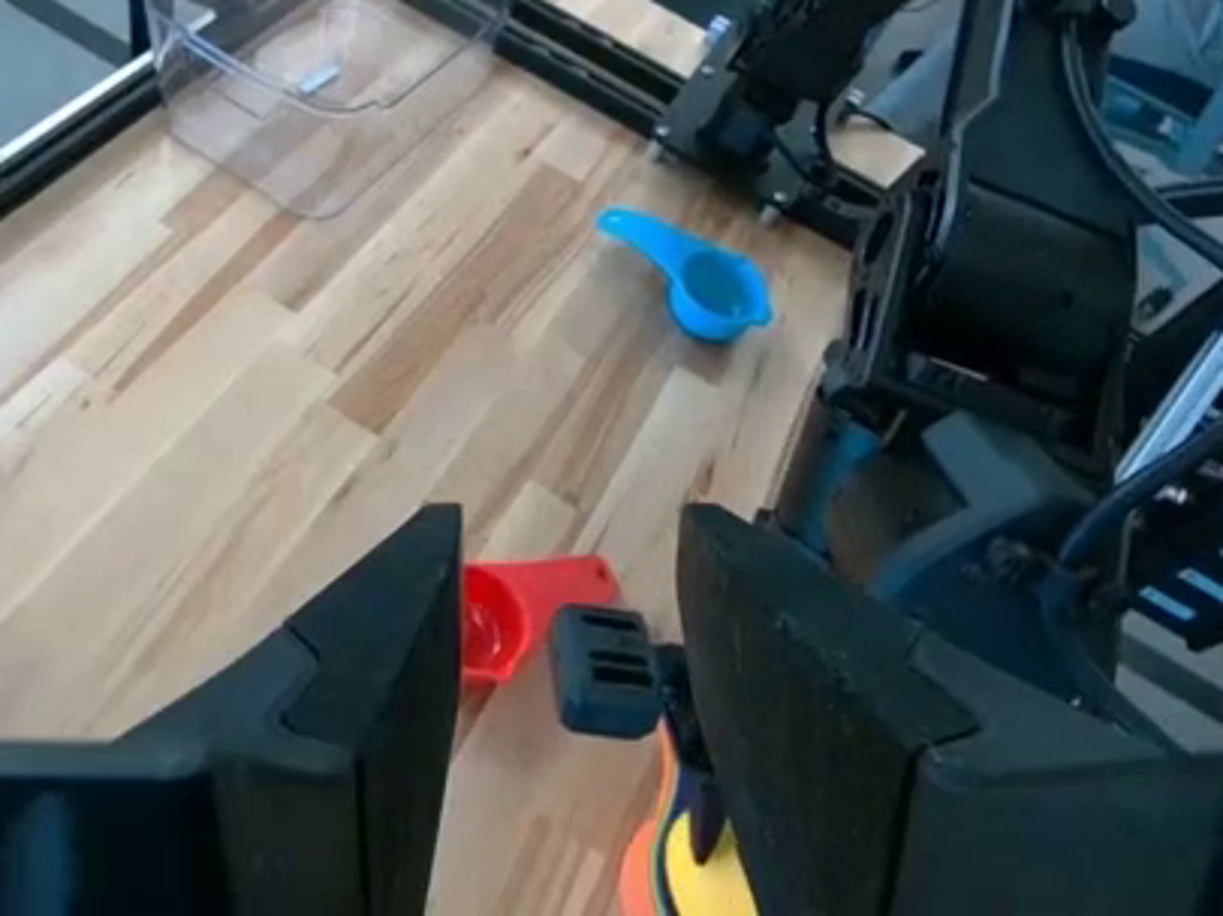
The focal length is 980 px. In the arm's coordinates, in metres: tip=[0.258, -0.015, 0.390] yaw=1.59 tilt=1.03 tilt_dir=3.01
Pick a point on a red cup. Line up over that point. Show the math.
Red cup: pixel (495, 622)
Going straight down, the gripper lands: below the picture
Error right in the picture: about 0.085 m
Error up in the picture: about 0.166 m
Picture right, in the arm's axes = (cos(yaw), sin(yaw)) = (cos(1.59), sin(1.59)) = (-0.019, 1.000)
Picture up, in the arm's axes = (-sin(yaw), cos(yaw)) = (-1.000, -0.019)
Move = error right * picture right + error up * picture up = 0.085 * (-0.019, 1.000) + 0.166 * (-1.000, -0.019) = (-0.168, 0.082) m
New position = tip + move = (0.258, -0.015) + (-0.168, 0.082) = (0.090, 0.067) m
Length of the move = sqrt((-0.168)^2 + 0.082^2) = 0.187 m
Lined up before the move (within 0.02 m)? 0.187 >= 0.02, so no
